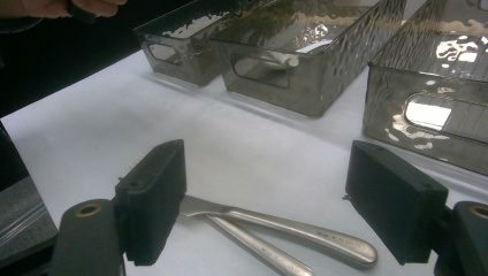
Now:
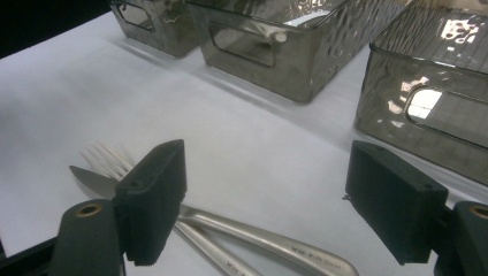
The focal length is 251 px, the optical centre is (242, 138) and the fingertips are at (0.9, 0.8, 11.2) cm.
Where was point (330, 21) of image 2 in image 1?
[334, 47]
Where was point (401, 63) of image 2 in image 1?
[396, 77]
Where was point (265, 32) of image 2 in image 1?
[280, 59]
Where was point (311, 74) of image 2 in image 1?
[321, 91]
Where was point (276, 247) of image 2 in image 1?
[303, 233]
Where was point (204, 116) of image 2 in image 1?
[228, 132]
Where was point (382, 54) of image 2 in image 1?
[380, 70]
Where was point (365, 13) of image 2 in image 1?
[363, 39]
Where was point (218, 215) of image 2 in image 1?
[250, 210]
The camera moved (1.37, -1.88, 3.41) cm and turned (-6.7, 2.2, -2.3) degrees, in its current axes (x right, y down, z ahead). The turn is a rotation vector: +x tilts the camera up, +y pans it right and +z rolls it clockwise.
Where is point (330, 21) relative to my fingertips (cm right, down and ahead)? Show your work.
Match in image 1: (334, 47)
Lens distortion: small
Without the rotation = (334, 47) rotated by (6.7, -2.2, 2.3) degrees = (332, 18)
Shift in y = 18 - 21 = -3 px, too small to triangulate
Depth by eye: about 19.9 cm
Right of the camera = (x - centre x) * depth / focal length = (330 - 242) * 19.9 / 251 = 7.0 cm
Down from the camera = (y - centre y) * depth / focal length = (21 - 138) * 19.9 / 251 = -9.3 cm
Offset = (right, down, depth) - fingertips = (7.0, -9.3, 19.9) - (0.9, 0.8, 11.2) = (6.1, -10.1, 8.7) cm
Between the fingers? no
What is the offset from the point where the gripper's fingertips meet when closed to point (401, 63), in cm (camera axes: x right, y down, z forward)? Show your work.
Match in image 1: (396, 77)
Lens distortion: small, but there's too little parallax to triangulate reliably
Depth by eye: about 15.0 cm
Right of the camera: about 9.6 cm
Down from the camera: about -4.6 cm
Offset = (right, down, depth) - fingertips = (9.6, -4.6, 15.0) - (0.9, 0.8, 11.2) = (8.7, -5.4, 3.8) cm
Between the fingers? no
